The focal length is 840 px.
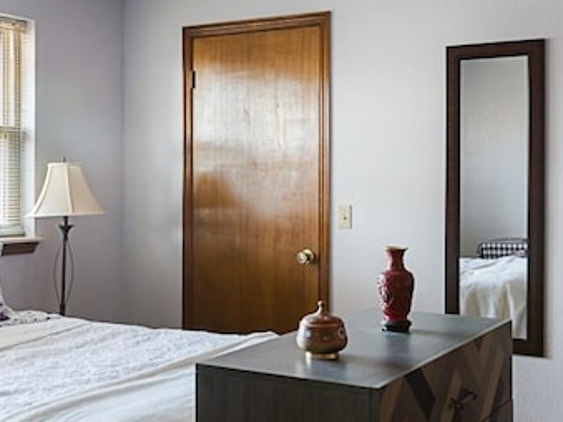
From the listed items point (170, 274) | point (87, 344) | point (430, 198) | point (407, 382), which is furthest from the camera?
point (170, 274)

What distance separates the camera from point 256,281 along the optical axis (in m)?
4.35

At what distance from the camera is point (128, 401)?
212 centimetres

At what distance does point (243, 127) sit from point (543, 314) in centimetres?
174

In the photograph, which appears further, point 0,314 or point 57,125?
point 57,125

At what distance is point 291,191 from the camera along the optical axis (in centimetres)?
423

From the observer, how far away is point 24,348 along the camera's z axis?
113 inches

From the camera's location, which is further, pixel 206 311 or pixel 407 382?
pixel 206 311

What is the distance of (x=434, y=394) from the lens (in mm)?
2012

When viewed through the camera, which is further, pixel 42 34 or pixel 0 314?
pixel 42 34

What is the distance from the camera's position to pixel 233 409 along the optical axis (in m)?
1.86

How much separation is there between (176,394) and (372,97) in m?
2.20

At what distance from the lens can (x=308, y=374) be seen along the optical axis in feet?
5.97

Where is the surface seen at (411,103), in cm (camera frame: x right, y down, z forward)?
(60, -49, 390)

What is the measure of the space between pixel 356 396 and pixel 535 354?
217 centimetres

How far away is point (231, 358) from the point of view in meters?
1.98

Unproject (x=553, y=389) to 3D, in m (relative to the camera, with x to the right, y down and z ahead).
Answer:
(1.16, 0.76, 3.63)

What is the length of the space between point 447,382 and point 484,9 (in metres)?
2.14

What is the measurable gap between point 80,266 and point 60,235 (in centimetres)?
22

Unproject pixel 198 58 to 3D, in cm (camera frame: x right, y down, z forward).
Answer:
(-44, -81, 448)

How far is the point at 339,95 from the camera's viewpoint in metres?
4.08

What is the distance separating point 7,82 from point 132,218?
104 centimetres

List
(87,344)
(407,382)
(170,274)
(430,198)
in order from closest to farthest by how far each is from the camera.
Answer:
(407,382) < (87,344) < (430,198) < (170,274)
